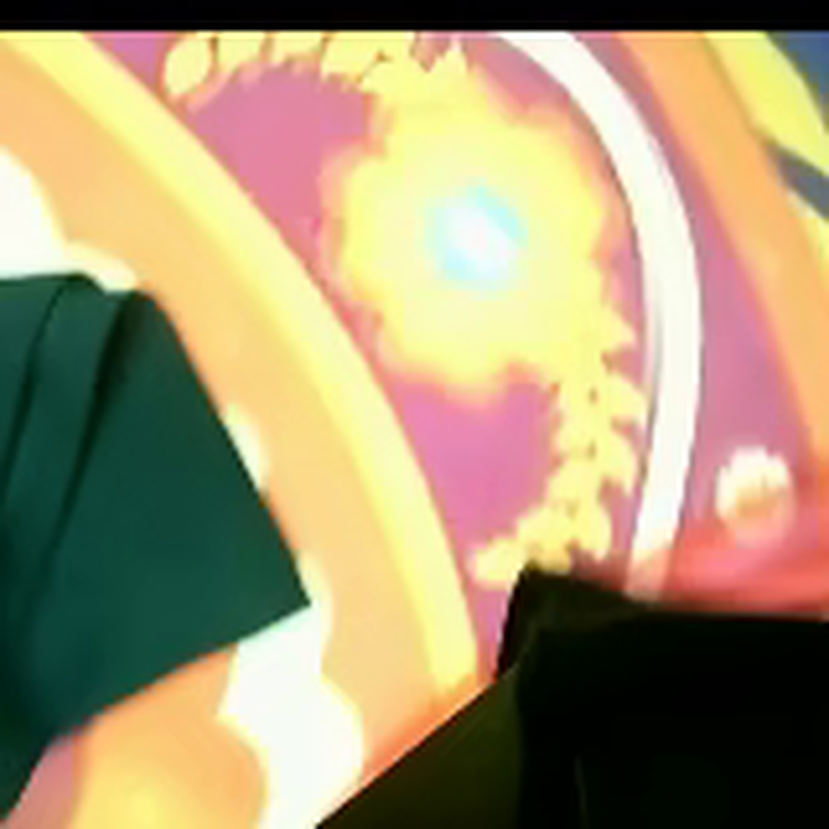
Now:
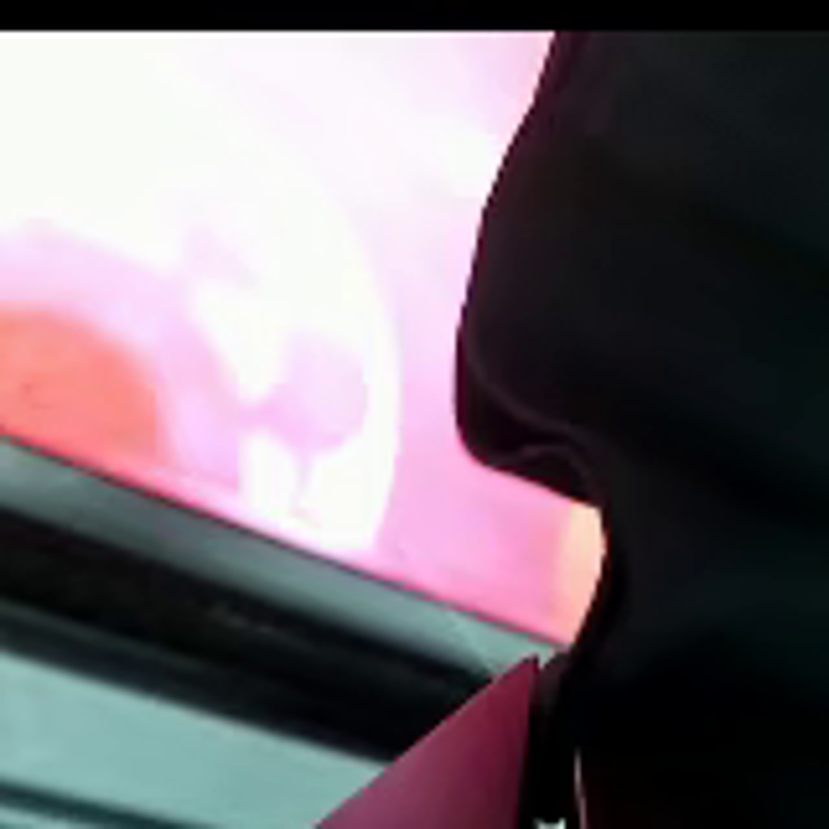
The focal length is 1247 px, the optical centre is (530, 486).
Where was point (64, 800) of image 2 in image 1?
out of view
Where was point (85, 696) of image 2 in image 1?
out of view
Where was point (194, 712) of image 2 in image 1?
out of view
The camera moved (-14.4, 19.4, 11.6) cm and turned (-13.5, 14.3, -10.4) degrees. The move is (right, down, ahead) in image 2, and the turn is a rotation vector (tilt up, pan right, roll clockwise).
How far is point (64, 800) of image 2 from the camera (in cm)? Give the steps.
Same point in image 1: out of view, so can't triangulate
Estimated depth ≈ 28.0 cm
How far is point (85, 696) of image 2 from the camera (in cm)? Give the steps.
Same point in image 1: out of view, so can't triangulate
Estimated depth ≈ 27.4 cm
